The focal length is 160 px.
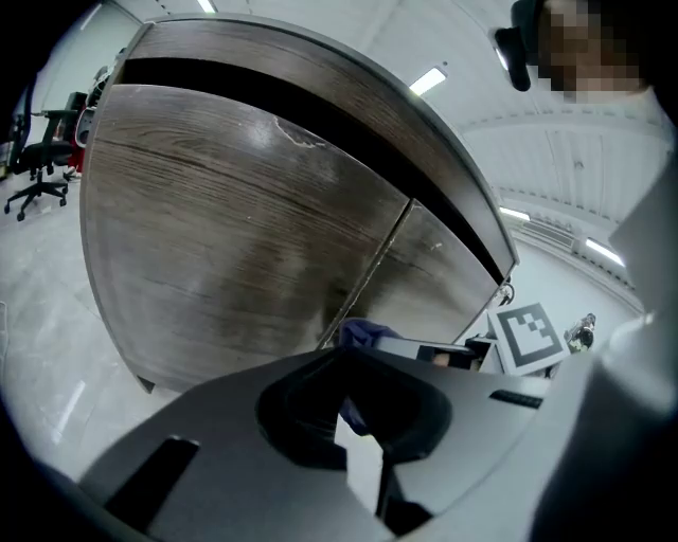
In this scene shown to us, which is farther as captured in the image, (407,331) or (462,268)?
(407,331)

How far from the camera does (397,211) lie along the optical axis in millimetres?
159

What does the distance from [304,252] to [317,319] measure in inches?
3.67

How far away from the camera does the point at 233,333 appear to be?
18.1 centimetres

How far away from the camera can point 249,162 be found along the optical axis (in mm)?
105

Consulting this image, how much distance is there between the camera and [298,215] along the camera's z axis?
0.137m

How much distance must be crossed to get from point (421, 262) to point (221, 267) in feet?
0.765

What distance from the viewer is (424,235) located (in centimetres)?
18.2

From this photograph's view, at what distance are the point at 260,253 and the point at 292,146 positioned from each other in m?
0.100

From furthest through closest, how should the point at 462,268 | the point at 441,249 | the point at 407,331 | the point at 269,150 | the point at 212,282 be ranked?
the point at 407,331, the point at 462,268, the point at 441,249, the point at 212,282, the point at 269,150

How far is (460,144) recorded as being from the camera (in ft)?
0.427

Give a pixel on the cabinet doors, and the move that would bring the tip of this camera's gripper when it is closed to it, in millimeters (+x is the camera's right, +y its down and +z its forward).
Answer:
[233, 233], offset (-106, -87, 18)

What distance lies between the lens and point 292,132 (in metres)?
0.103

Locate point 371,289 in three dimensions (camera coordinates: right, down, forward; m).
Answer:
(0.038, 0.024, 0.200)

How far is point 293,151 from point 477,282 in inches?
14.43

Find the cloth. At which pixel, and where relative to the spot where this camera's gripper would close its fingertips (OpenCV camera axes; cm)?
(364, 332), offset (2.0, 2.0, 6.9)

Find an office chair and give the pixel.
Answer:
(37, 159)

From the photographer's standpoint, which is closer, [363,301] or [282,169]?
[282,169]

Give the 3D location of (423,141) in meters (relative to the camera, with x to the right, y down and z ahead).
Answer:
(0.082, -0.129, 0.124)

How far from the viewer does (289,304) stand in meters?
0.180
